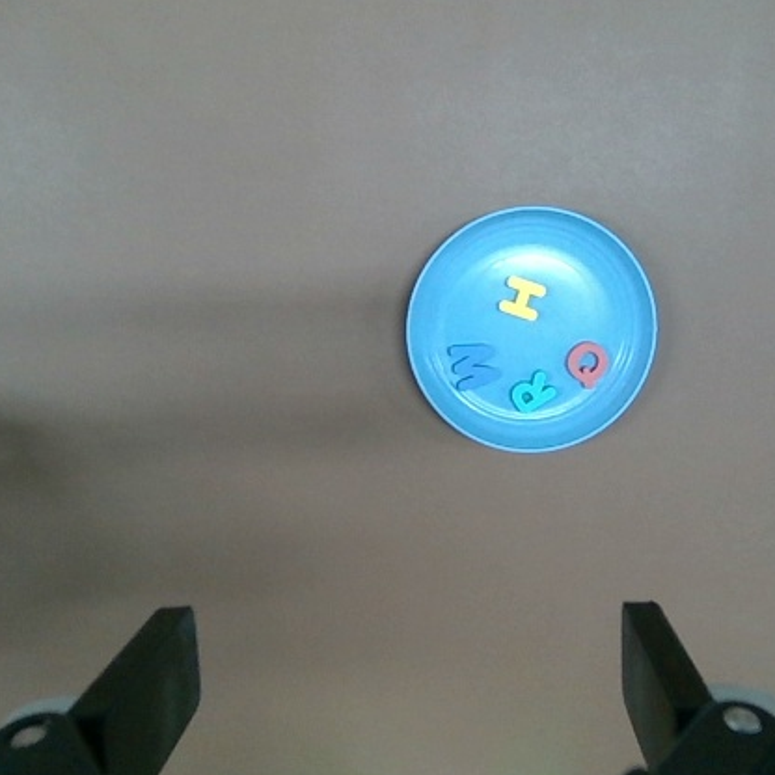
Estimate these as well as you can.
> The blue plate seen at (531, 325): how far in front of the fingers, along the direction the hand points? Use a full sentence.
Moving straight along its axis, the tool tip reaches the level of the blue plate seen at (531, 325) after 0.428 meters.
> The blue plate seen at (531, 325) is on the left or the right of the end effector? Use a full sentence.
Aligning the TCP with the blue plate seen at (531, 325) requires a shift to the right.
